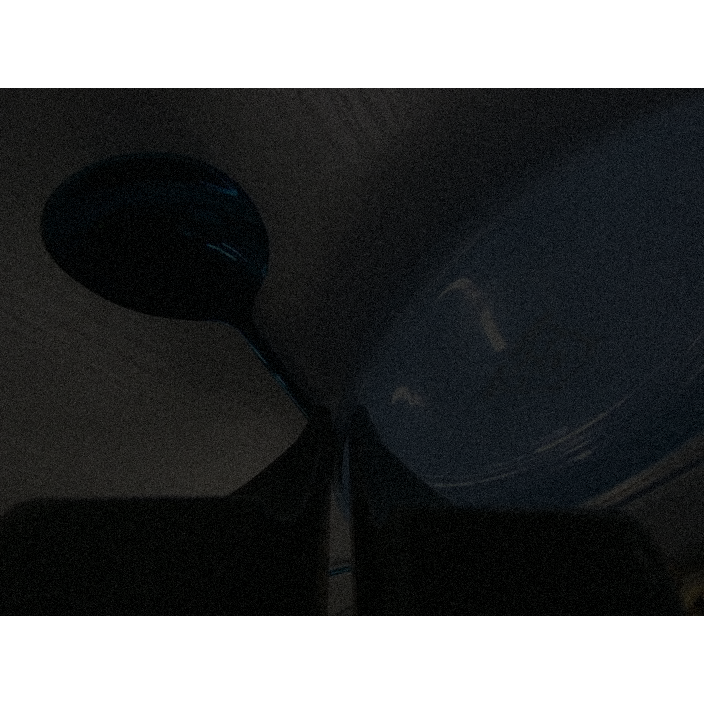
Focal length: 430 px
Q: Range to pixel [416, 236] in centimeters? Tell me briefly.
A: 12 cm from the camera.
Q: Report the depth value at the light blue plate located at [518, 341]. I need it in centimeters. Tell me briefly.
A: That's 16 cm.
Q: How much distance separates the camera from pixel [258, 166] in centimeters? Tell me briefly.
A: The camera is 10 cm from pixel [258, 166].
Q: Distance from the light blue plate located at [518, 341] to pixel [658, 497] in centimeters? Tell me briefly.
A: Estimated: 32 cm.
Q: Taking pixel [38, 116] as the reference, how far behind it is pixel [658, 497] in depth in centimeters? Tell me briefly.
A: I'd say 29 cm.
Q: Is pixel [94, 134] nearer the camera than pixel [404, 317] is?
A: yes
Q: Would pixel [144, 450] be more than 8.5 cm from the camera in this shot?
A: yes
